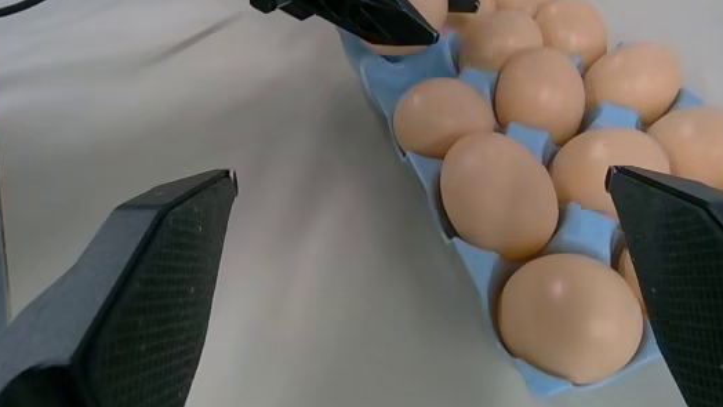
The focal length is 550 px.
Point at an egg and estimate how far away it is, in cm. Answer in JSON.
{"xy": [567, 316], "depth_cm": 17.4}
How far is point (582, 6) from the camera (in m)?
0.31
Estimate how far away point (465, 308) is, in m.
0.21
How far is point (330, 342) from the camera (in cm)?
20.1
